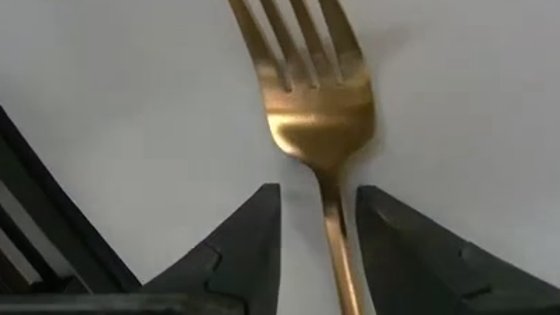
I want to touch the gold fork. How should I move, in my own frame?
left: 0.2 cm / up: 2.8 cm / back: 0.9 cm
